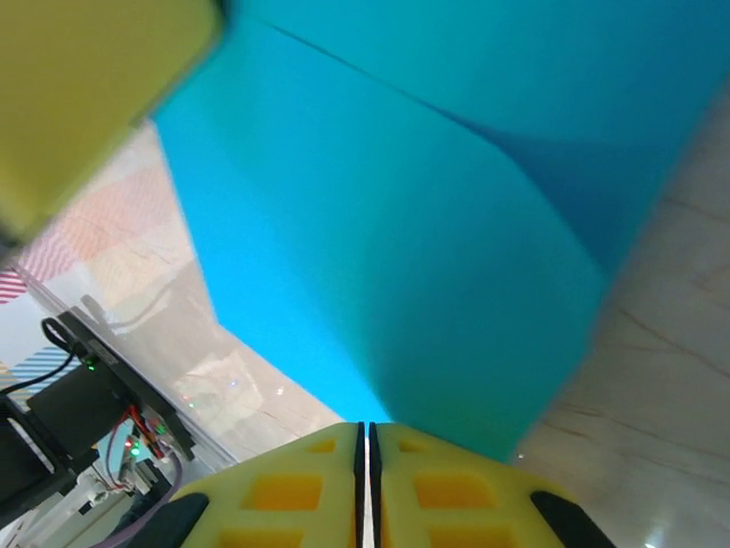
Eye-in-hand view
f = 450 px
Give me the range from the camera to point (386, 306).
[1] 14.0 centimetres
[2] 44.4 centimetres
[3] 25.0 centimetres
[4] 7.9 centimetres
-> 4
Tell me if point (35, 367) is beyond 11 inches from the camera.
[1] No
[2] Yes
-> 2
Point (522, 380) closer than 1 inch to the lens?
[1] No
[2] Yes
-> 1
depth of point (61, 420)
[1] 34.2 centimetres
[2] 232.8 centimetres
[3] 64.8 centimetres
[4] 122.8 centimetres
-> 1
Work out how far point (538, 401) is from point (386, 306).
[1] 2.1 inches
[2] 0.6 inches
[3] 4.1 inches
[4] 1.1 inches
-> 4
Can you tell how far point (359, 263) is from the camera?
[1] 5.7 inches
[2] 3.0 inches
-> 2
